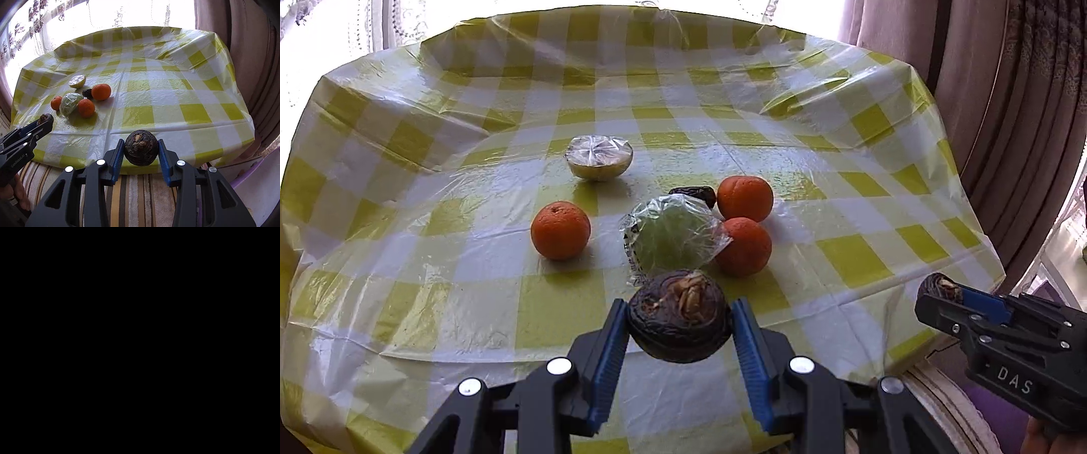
Is the camera closer to the striped cushion @ (133, 195) than to the point at (189, 166)? Nope.
What is the distance between the camera and the point at (120, 176)? (Unit: cm) Number only. 14.2
The point at (106, 198) or the point at (169, 170), farther from camera? point at (106, 198)
Can you tell how far the point at (63, 111) is from the camera? (Unit: cm) Number only. 18.6
what is distance of the point at (160, 103) to the camera
(Unit: cm) Number only. 21.9
distance camera the point at (229, 77)
(Unit: cm) Number only. 21.4
How distant is the point at (63, 111) from the striped cushion @ (133, 195)? (Unit: cm) Number only. 20.4
